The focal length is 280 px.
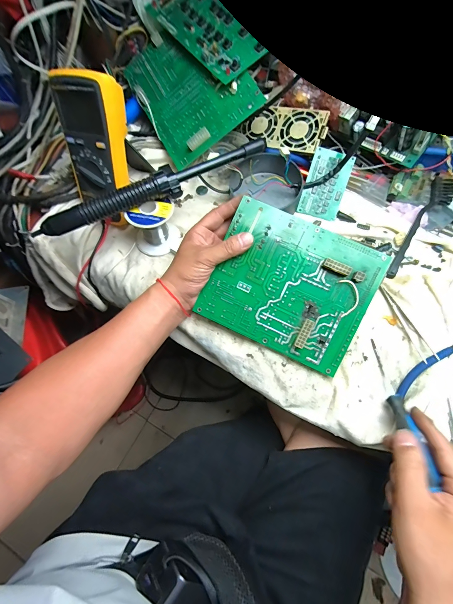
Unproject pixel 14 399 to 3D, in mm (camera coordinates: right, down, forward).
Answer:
(-198, 91, 262)

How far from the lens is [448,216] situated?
1.358 ft

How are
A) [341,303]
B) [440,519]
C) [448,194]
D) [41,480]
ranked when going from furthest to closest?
[448,194], [341,303], [41,480], [440,519]

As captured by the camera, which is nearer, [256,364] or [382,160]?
[256,364]

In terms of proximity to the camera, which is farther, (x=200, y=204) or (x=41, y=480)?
(x=200, y=204)

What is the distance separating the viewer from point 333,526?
13.23 inches

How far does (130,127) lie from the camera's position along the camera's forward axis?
1.563ft

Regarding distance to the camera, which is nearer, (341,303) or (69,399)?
(69,399)

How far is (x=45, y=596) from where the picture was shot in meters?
0.214

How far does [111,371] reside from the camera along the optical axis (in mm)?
303

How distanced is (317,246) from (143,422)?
0.859 metres

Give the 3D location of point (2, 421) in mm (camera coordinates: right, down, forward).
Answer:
(-200, 107, 250)

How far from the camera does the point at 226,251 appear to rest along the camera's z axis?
0.331m

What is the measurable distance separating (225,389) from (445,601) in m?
0.785

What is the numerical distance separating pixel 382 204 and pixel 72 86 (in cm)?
43.9

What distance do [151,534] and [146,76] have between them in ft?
2.207

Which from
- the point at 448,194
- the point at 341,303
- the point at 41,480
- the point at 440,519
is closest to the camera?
the point at 440,519

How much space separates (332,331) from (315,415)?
0.109m

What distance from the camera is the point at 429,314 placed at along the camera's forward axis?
0.344 meters

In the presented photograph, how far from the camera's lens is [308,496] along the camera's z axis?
0.361 m

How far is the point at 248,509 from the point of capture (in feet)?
1.256

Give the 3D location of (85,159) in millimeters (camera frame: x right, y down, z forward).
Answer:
(-188, -190, 374)

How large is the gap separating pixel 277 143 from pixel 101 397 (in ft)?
1.408
